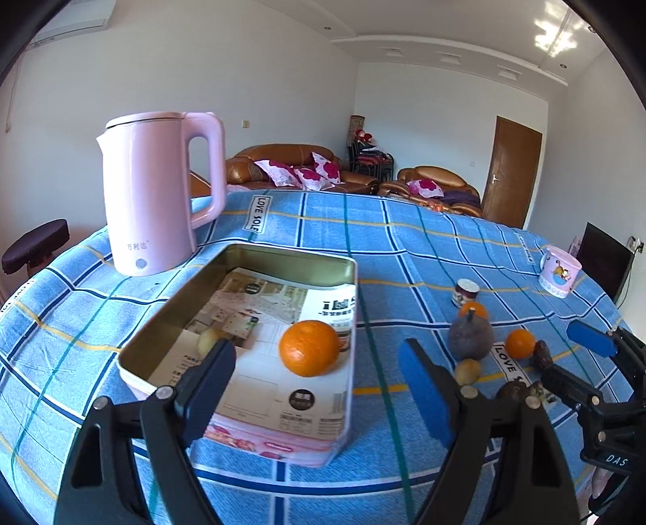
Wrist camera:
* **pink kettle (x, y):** [158, 193]
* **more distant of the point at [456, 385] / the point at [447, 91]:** The point at [447, 91].
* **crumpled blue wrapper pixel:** Not found.
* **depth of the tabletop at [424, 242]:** 40.4 centimeters.
